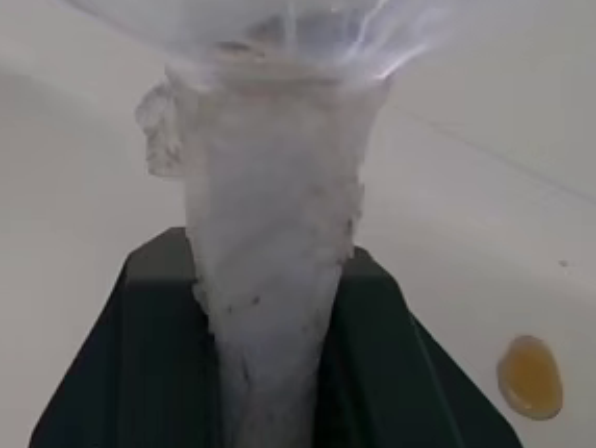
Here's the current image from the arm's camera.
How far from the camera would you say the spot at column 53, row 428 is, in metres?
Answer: 0.062 metres
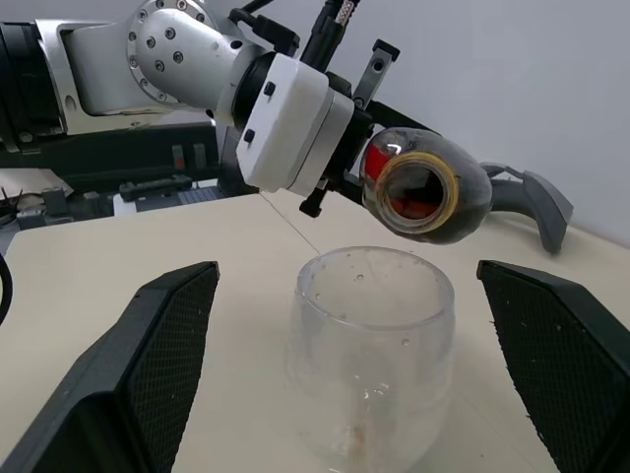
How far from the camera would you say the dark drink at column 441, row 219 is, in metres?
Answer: 0.143 metres
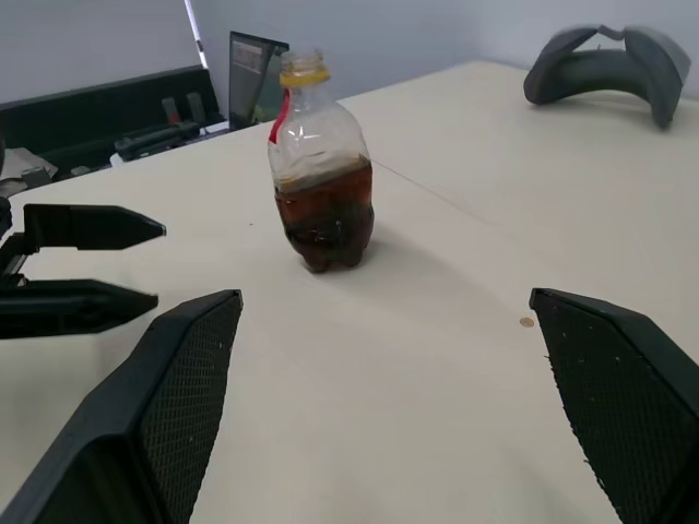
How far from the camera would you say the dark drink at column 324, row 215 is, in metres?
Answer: 0.306 metres
